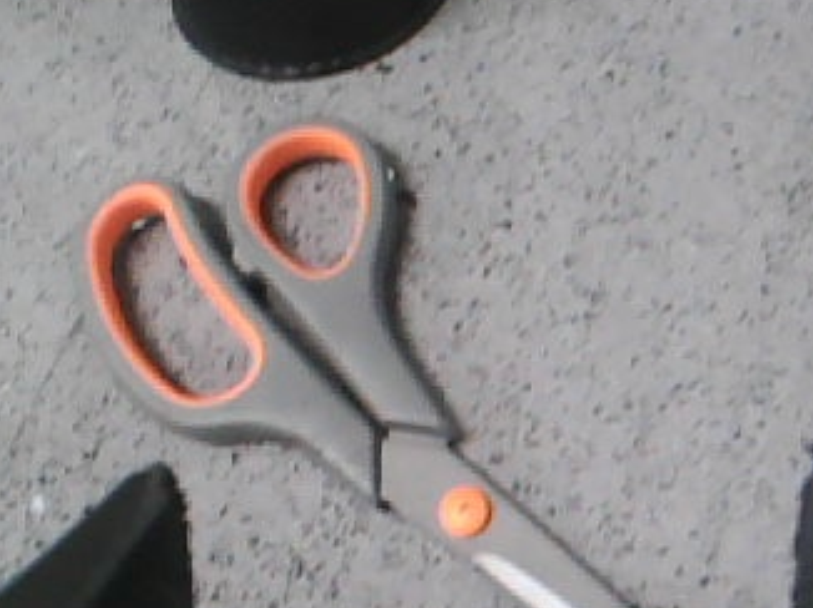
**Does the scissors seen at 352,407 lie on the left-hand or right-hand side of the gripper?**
Left

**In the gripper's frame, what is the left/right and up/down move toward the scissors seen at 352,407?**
Left by 3.0 cm, down by 5.7 cm

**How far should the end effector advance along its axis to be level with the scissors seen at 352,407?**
About 12.8 cm

